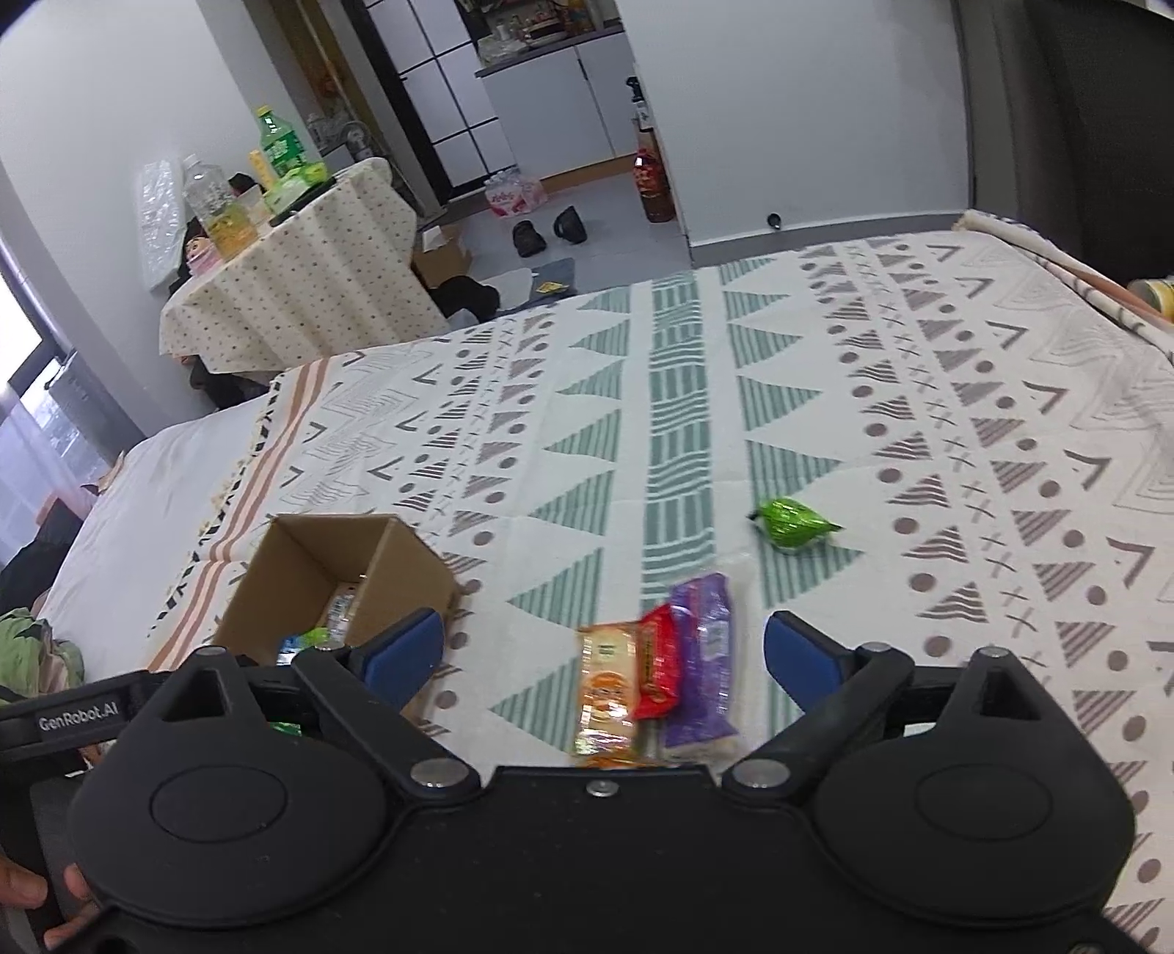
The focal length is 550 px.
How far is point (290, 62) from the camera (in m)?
2.165
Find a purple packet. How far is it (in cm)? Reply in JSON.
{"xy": [698, 604], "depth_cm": 31.9}
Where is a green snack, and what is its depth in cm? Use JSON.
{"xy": [789, 521], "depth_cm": 33.8}
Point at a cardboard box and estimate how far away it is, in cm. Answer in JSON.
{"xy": [307, 558], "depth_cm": 43.3}
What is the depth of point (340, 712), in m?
0.067
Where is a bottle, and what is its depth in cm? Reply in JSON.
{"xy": [210, 197], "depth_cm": 69.3}
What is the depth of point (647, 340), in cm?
58.5
